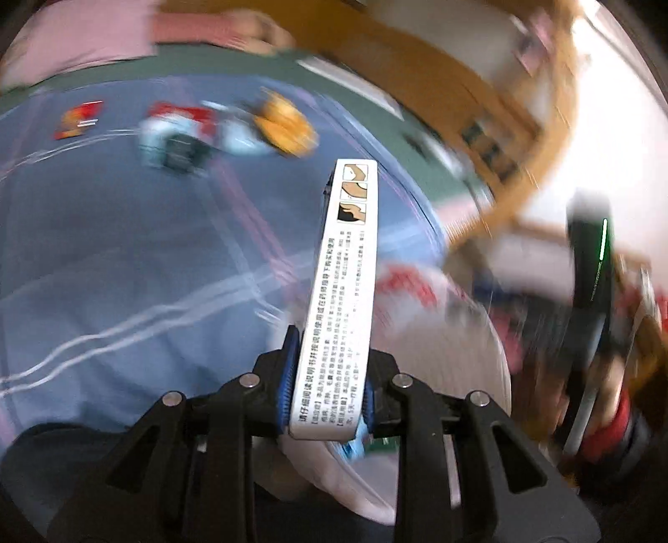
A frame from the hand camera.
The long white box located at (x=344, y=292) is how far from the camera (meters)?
0.103 meters
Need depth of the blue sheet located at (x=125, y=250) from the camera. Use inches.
7.5 inches
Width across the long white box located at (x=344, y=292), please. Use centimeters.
2.5 centimeters
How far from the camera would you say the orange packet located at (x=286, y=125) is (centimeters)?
36.0 centimeters
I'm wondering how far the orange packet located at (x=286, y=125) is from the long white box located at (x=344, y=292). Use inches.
14.0 inches
